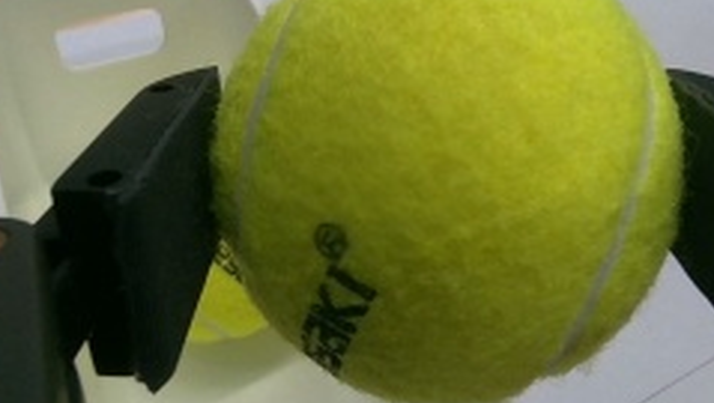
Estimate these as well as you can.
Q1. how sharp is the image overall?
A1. a bit soft and grainy

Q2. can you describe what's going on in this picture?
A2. a black gripper has a fuzzy yellow tennis ball between its jaws, right up close to the camera. behind it there's a pale bin with another yellow ball partly visible. the surface off to the right looks plain and light coloured.

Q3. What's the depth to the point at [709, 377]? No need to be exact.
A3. 26 centimeters

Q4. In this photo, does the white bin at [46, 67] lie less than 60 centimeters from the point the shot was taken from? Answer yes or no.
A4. Yes

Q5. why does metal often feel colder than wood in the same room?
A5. metal conducts heat away from your skin faster than wood does.

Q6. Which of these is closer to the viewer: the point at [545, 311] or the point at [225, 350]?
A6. The point at [545, 311]

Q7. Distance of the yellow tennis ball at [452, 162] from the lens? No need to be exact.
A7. 6 centimeters

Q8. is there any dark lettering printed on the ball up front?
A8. yes, there's dark lettering printed on its fuzzy surface.

